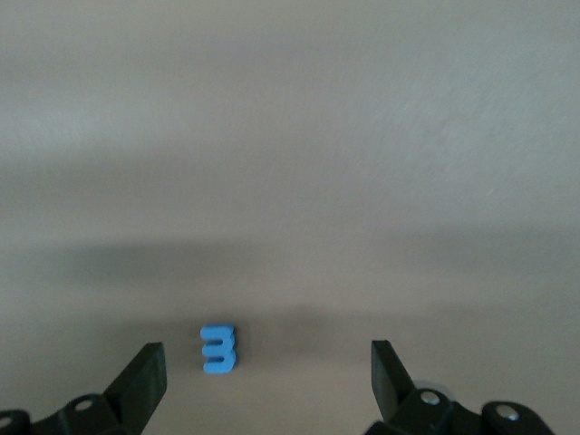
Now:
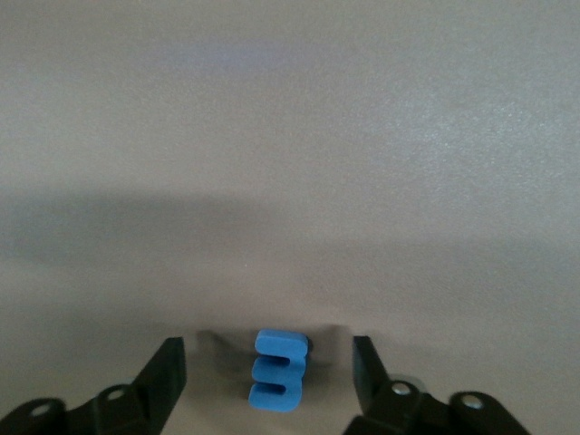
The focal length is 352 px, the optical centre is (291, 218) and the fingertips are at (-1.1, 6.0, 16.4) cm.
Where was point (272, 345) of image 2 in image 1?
[211, 333]
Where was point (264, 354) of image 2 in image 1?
[207, 339]
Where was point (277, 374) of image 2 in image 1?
[217, 350]
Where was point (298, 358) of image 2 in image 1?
[228, 339]
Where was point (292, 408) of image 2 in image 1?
[229, 370]
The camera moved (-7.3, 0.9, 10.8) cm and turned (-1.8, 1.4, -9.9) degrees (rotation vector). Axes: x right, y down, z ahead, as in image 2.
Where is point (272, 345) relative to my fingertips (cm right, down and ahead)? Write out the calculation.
Same point in image 1: (211, 333)
Lens distortion: small
With the camera's turn undone = (211, 333) rotated by (1.8, -1.4, 9.9) degrees = (185, 306)
Shift in x = 185 − 272 = -87 px
Pixels from centre = 185 − 291 = -106 px
Depth = (focal length × move right − pixels from centre × move ahead) / shift = (352 × (-7.3) − (-106) × 10.8) / (-87) = (-2569.6 − (-1144.8)) / (-87) = -1424.8 / (-87) = 16.4 cm
Right of the camera = (x − centre x) × depth / focal length = (272 − 291) × 16.4 / 352 = -0.9 cm
Down from the camera = (y − centre y) × depth / focal length = (345 − 218) × 16.4 / 352 = 5.9 cm
From the fingertips = (right, down, depth) − fingertips = (-0.9, 5.9, 16.4) − (-1.1, 6.0, 16.4) = (0.2, -0.1, 0.0) cm
Between the fingers? yes
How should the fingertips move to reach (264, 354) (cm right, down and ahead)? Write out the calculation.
Same point in image 1: (207, 339)
Lens distortion: small
With the camera's turn undone = (207, 339) rotated by (1.8, -1.4, 9.9) degrees = (180, 311)
Shift in x = 180 − 264 = -84 px
Pixels from centre = 180 − 291 = -111 px
Depth = (focal length × move right − pixels from centre × move ahead) / shift = (352 × (-7.3) − (-111) × 10.8) / (-84) = (-2569.6 − (-1198.8)) / (-84) = -1370.8 / (-84) = 16.3 cm
Right of the camera = (x − centre x) × depth / focal length = (264 − 291) × 16.3 / 352 = -1.3 cm
Down from the camera = (y − centre y) × depth / focal length = (354 − 218) × 16.3 / 352 = 6.3 cm
From the fingertips = (right, down, depth) − fingertips = (-1.3, 6.3, 16.3) − (-1.1, 6.0, 16.4) = (-0.2, 0.3, -0.1) cm
Between the fingers? yes
